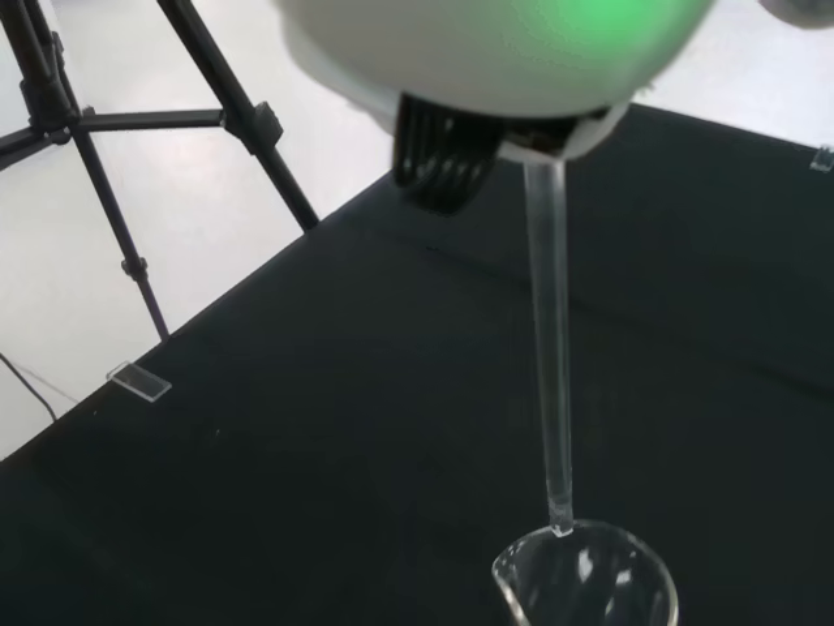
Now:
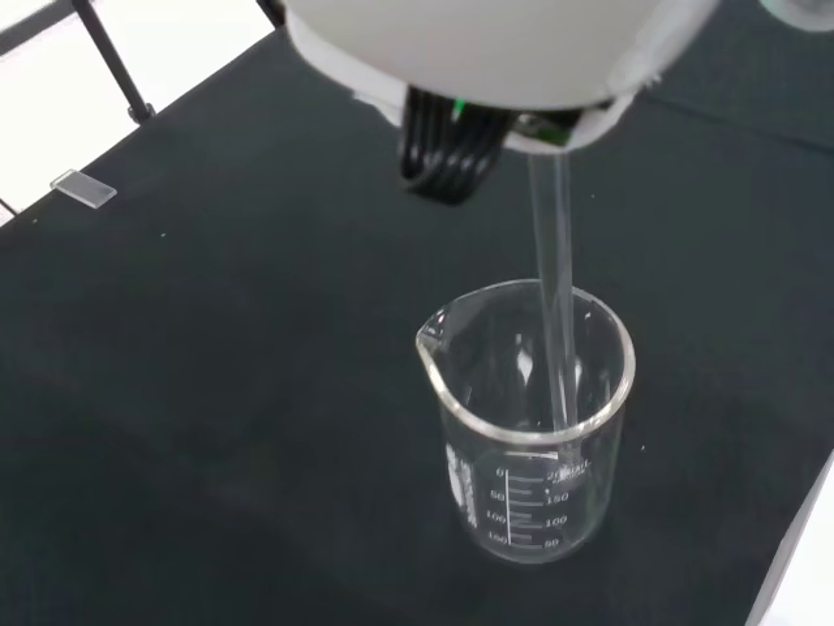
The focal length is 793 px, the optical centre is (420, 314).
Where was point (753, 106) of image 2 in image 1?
[722, 332]
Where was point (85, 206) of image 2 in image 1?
[141, 399]
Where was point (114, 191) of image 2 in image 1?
[168, 384]
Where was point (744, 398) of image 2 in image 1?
[740, 607]
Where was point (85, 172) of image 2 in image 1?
[139, 365]
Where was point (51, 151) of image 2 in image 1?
[22, 285]
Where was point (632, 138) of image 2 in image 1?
[624, 356]
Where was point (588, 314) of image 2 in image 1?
[631, 555]
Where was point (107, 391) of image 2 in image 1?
[176, 589]
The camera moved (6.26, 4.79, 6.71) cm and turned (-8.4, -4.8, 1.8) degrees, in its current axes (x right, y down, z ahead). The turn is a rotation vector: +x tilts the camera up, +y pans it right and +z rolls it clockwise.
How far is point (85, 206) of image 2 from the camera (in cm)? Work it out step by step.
In image 1: (141, 399)
Lens distortion: small
Without the rotation = (141, 399) rotated by (8.4, 4.8, -1.8) degrees = (216, 289)
Shift in x = 216 − 85 = 131 px
Pixels from centre = 216 − 420 = -204 px
Depth = (focal length × move right − pixels from centre × move ahead) ÷ shift = (793 × 6.26 − (-204) × 6.71) ÷ 131 = (4964.18 − (-1368.84)) ÷ 131 = 6333.02 ÷ 131 = 48.3 cm
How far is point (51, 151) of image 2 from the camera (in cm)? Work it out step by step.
In image 1: (22, 285)
Lens distortion: small
Without the rotation = (22, 285) rotated by (8.4, 4.8, -1.8) degrees = (94, 182)
Shift in x = 94 − 51 = 43 px
Pixels from centre = 94 − 420 = -326 px
Depth = (focal length × move right − pixels from centre × move ahead) ÷ shift = (793 × 6.26 − (-326) × 6.71) ÷ 43 = (4964.18 − (-2187.46)) ÷ 43 = 7151.64 ÷ 43 = 166.3 cm
